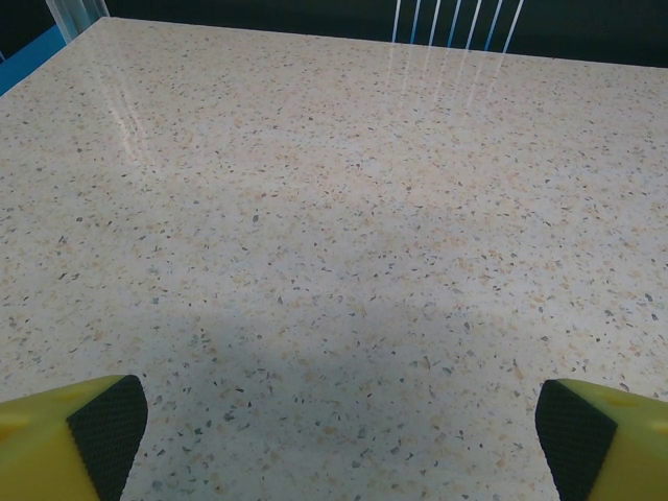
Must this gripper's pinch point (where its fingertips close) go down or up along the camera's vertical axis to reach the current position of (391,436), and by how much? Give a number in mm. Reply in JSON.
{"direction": "down", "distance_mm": 40}

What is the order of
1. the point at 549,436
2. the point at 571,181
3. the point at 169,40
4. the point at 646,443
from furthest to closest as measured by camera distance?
the point at 169,40
the point at 571,181
the point at 549,436
the point at 646,443

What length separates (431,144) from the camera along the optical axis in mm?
283

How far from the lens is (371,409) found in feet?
0.55

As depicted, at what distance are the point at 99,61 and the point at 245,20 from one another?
0.15 meters

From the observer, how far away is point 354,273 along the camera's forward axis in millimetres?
212

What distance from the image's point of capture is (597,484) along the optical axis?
72mm

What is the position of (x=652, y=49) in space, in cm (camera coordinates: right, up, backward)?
(30.5, 19.1, -38.5)

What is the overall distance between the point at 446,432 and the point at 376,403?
0.03 meters

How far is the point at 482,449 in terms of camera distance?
0.16 m

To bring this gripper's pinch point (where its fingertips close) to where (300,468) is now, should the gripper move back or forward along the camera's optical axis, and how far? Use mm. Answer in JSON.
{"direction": "forward", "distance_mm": 60}

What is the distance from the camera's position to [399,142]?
0.933ft

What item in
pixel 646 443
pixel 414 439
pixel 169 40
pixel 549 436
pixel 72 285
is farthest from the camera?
pixel 169 40

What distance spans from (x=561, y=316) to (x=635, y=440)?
149 millimetres

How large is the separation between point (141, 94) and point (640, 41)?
0.45 metres

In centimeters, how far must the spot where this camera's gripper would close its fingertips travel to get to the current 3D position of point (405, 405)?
8.7

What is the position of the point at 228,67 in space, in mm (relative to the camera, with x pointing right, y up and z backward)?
(-91, 157, -346)

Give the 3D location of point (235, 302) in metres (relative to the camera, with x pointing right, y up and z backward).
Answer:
(-0.048, -0.026, -0.199)

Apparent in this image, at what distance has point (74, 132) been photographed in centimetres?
28.3

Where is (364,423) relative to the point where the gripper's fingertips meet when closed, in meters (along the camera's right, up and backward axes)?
(0.011, -0.036, -0.071)

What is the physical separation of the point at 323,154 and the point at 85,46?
10.50 inches

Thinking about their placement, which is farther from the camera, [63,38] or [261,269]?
[63,38]

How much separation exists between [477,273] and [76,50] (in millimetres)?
390

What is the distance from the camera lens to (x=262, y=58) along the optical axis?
1.173 ft

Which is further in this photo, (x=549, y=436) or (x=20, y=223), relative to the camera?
(x=20, y=223)

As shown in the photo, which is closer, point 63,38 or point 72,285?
point 72,285

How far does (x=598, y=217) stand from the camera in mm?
242
